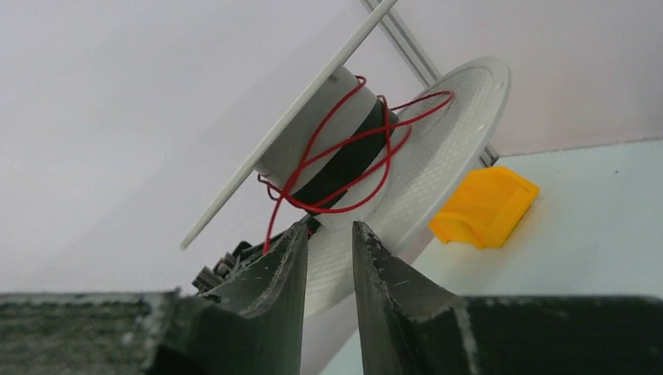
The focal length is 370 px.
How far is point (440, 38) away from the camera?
0.72 m

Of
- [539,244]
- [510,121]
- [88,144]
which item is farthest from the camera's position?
[510,121]

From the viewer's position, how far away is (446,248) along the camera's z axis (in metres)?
0.68

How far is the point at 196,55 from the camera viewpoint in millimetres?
636

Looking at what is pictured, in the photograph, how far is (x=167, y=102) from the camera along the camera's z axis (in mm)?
618

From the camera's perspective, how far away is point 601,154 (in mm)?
594

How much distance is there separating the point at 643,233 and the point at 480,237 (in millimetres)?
202

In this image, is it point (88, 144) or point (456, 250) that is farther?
point (456, 250)

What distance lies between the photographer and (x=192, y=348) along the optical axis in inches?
1.31

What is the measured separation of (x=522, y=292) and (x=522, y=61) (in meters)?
0.39

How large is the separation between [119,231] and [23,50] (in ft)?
0.98

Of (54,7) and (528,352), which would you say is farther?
(54,7)

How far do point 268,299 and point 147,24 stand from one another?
26.43 inches

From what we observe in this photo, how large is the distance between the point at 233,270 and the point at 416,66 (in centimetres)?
64.9

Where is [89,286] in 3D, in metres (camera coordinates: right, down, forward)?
(-0.376, 0.154, 0.573)

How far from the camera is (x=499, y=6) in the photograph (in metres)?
0.59

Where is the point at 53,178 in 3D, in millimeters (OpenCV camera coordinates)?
(-421, -14, 558)

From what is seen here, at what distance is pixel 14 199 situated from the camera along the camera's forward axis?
0.54 m

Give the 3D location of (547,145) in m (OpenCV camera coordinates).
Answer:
(0.419, -0.082, 0.721)

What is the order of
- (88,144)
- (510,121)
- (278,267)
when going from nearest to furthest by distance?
(278,267)
(88,144)
(510,121)

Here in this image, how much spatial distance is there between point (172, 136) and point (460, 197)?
51.4 centimetres

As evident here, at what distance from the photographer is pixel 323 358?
0.69 meters
